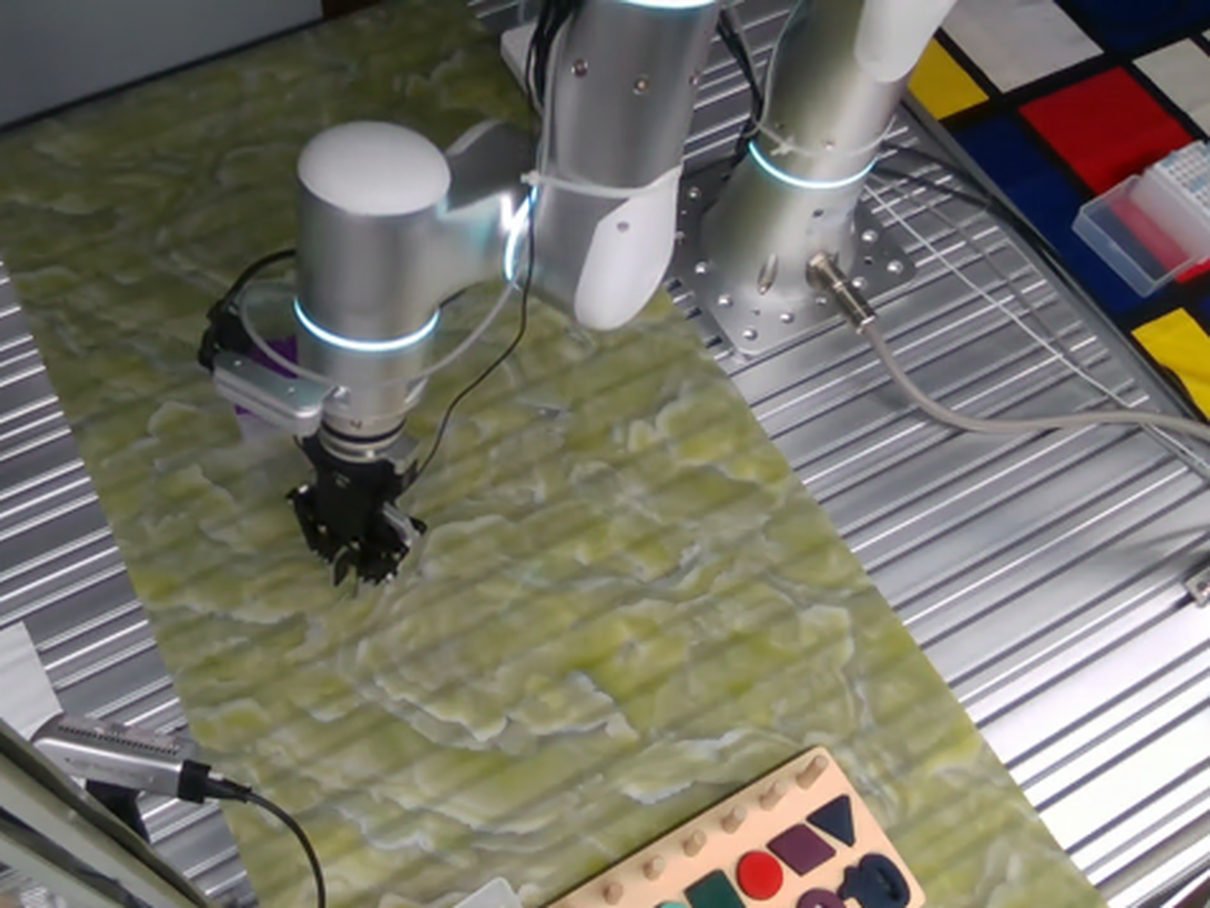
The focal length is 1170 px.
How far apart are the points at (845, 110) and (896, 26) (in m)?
0.104
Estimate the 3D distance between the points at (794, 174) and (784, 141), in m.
0.037
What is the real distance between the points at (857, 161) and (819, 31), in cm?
14.8
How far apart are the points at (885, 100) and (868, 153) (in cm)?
6.8
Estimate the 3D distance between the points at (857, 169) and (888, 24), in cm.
19.3
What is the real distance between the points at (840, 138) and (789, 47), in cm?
9.1
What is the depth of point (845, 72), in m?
0.961
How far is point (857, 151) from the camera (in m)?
1.046
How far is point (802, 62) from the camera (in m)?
0.984
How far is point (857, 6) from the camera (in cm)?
89.5
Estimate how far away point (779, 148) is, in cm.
106.1
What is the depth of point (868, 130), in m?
1.025
